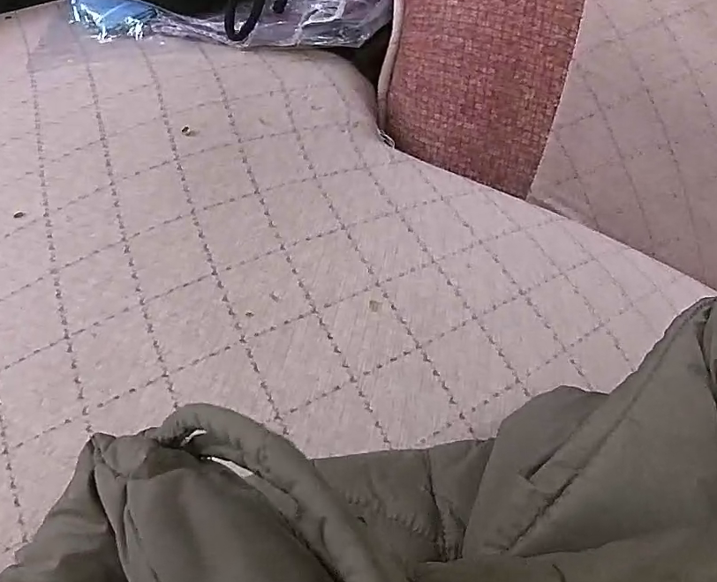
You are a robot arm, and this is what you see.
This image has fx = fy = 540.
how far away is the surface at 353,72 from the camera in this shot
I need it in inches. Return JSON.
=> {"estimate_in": 14.2}
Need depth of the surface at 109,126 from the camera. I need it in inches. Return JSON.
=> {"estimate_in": 10.6}
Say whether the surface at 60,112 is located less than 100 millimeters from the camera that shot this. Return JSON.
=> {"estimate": false}
